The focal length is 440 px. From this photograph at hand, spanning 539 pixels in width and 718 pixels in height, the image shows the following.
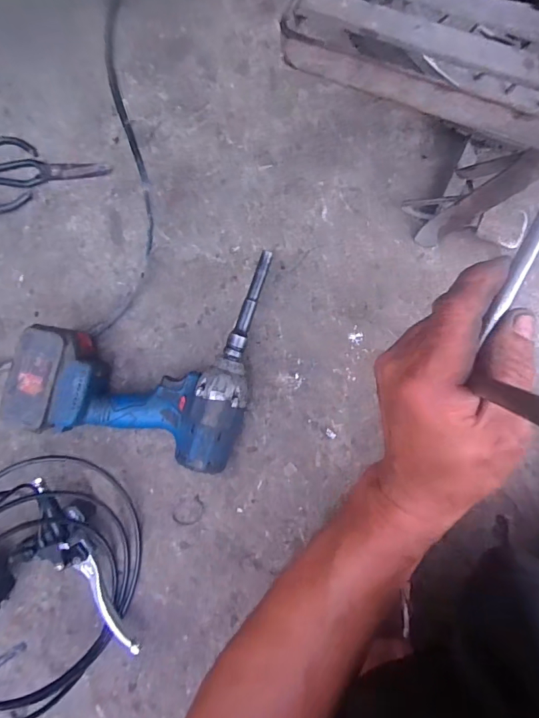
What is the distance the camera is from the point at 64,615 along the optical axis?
20.74 inches

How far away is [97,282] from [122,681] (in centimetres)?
46.6

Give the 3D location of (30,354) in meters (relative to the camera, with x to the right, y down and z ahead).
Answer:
(-0.255, -0.005, 0.465)

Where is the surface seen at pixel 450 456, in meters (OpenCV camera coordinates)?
(0.084, 0.045, 0.205)

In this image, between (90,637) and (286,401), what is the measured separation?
1.151 ft

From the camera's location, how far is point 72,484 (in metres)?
0.550

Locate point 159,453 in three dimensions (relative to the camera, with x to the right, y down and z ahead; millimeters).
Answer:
(-131, 112, 528)

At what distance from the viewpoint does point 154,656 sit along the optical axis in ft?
1.702

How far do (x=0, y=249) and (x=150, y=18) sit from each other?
0.384 meters

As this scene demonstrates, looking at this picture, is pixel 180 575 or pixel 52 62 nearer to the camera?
pixel 180 575

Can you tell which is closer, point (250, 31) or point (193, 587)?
point (193, 587)

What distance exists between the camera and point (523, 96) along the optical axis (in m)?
0.470

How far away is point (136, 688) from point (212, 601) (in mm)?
123

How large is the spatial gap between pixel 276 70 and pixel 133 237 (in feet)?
0.968

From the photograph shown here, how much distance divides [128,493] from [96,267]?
0.285 metres

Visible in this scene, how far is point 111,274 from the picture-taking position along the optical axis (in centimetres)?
55.3

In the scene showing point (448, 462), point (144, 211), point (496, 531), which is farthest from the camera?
point (144, 211)

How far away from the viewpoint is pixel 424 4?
1.503 ft

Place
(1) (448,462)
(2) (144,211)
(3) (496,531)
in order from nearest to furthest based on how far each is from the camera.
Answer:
1. (1) (448,462)
2. (3) (496,531)
3. (2) (144,211)

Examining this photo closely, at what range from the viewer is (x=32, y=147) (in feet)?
1.892

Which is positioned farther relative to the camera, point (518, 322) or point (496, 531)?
point (496, 531)

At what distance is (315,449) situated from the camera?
51.9cm

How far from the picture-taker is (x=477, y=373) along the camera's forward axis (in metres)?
0.207
